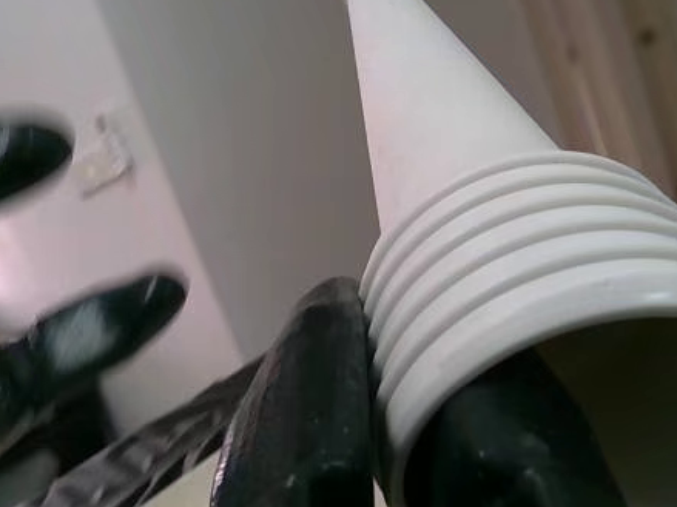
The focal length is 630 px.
<question>Is the white table leg at (454, 190) less than 100 millimetres away from where the picture was taken?</question>
<answer>yes</answer>
<question>Quick check: how far is the white table leg at (454, 190) from point (43, 347)? Roughly is fine. Write numbers in words.</question>
<answer>one hundred fifty-six millimetres</answer>
<question>From where this photo was taken, how far away is point (153, 285)? Roughly is fine. Write numbers in words.</question>
<answer>one hundred eighty-seven millimetres</answer>
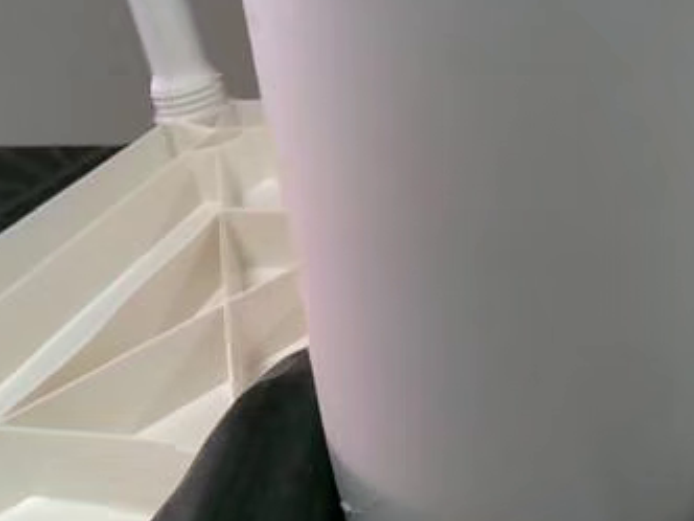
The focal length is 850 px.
<question>Is the leg at (525, 227) less than 20 millimetres away from where the picture was taken?</question>
<answer>no</answer>
<question>Quick check: how far is the leg at (525, 227) from point (159, 114)? Roughly is fine. Write numbers in words.</question>
<answer>four hundred sixty-six millimetres</answer>
<question>From where this photo was taken, how far away is point (322, 32)? Roughly is fine. Write numbers in words.</question>
<answer>fifty-six millimetres</answer>
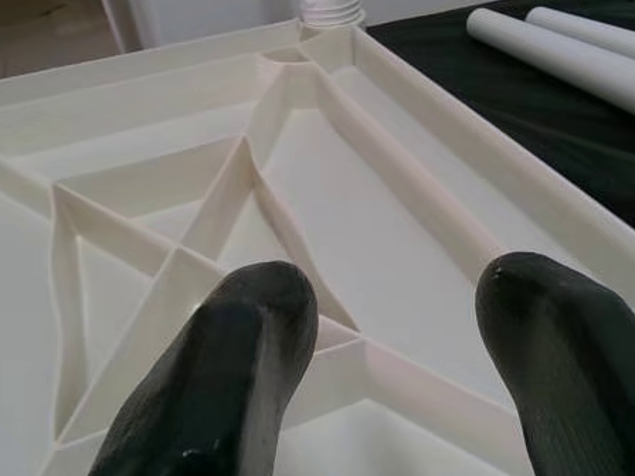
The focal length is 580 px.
<question>Is the white threaded post at (330, 6) less than 200 millimetres away from where the picture was taken?</question>
<answer>no</answer>
<question>Quick check: how far is point (512, 286) from the white threaded post at (330, 6)? Roughly is fine. Write numbers in words.</question>
<answer>three hundred eighty-three millimetres</answer>
<question>From where this photo was taken, how far away is point (535, 210)? Roughly is fine. Write numbers in words.</question>
<answer>two hundred fifty-three millimetres</answer>
